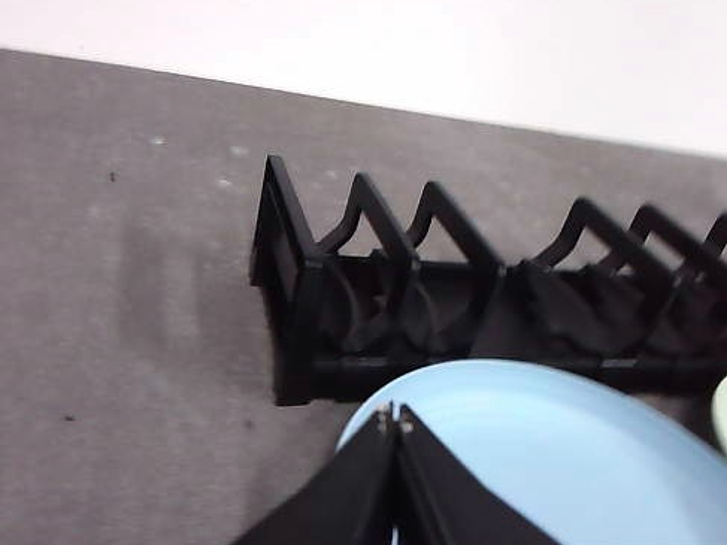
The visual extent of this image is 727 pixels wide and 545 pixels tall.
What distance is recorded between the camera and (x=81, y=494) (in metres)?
0.256

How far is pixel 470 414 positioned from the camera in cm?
33.3

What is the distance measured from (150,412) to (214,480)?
4.7 cm

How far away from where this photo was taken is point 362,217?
0.430m

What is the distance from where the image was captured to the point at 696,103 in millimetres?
913

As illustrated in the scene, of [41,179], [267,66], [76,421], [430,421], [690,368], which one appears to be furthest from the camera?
[267,66]

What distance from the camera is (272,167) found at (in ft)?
1.214

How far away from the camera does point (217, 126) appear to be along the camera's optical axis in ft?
2.043

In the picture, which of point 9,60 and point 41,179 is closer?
point 41,179

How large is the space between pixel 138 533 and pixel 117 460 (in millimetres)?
37

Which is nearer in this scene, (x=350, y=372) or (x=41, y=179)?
(x=350, y=372)

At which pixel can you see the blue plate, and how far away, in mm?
(576, 454), 333 mm

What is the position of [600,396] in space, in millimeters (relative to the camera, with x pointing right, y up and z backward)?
(124, -65, -348)

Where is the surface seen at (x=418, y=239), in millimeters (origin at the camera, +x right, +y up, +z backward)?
(34, 20, -420)

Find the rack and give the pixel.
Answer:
(502,299)

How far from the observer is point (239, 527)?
0.847ft

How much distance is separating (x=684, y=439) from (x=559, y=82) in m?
0.616

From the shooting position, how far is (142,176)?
19.72 inches

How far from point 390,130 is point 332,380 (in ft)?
1.488
